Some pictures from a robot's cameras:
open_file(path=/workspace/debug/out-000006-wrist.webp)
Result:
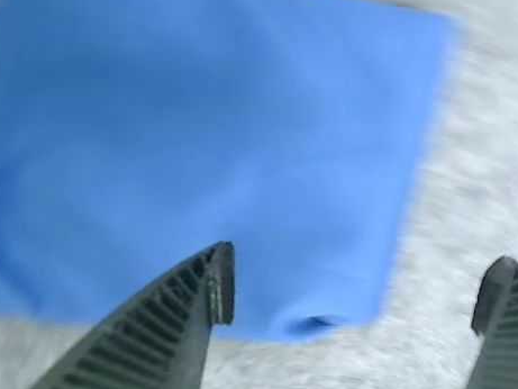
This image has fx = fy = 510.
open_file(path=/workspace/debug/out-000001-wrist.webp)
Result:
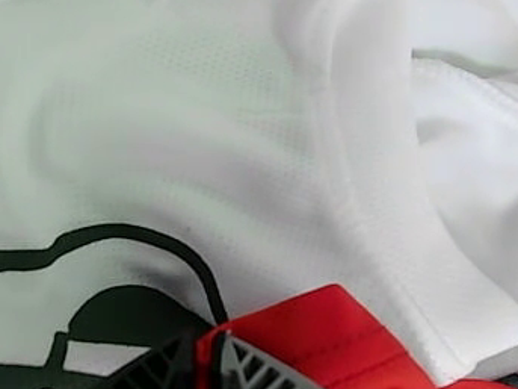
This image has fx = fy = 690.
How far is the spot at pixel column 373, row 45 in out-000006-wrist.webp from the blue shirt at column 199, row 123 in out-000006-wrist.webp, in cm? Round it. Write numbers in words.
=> Eight centimetres.
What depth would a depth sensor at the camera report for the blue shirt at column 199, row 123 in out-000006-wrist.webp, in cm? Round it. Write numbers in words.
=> Twenty-two centimetres.
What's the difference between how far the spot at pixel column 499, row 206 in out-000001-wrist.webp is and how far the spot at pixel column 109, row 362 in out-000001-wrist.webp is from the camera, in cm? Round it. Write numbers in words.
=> Three centimetres.
